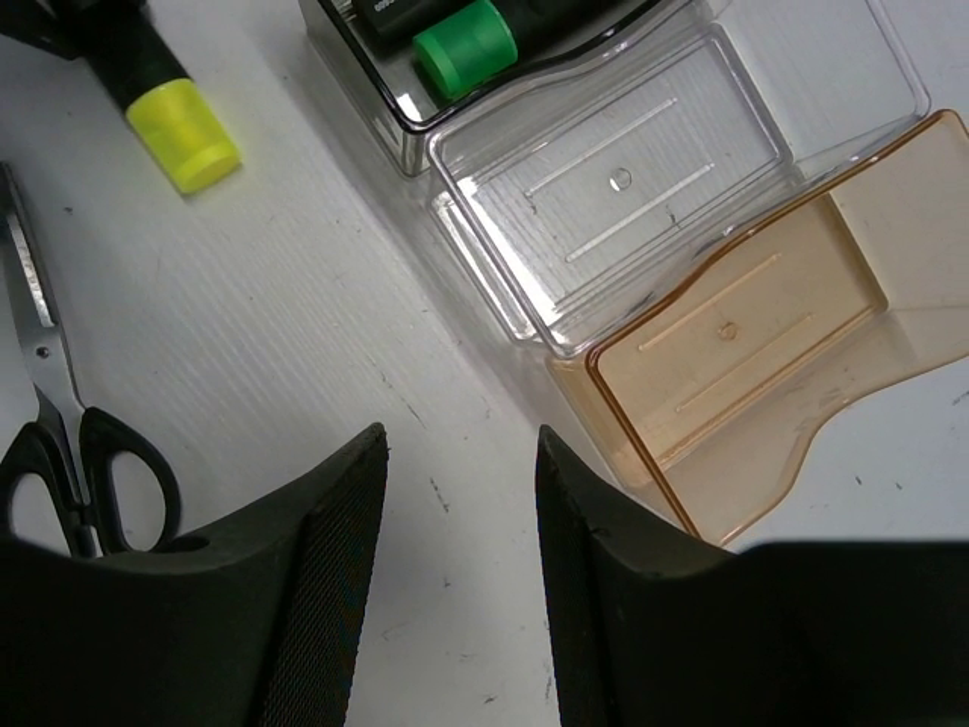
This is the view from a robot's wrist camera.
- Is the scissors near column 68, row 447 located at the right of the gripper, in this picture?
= no
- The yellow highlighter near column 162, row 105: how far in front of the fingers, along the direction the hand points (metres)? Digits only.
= 0.119
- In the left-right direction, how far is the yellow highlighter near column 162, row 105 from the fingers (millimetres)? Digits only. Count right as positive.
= -107
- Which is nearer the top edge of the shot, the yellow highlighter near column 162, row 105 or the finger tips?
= the yellow highlighter near column 162, row 105
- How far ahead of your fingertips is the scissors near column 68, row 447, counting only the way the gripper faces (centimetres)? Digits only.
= 3.4
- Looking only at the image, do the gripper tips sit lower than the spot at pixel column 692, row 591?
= no
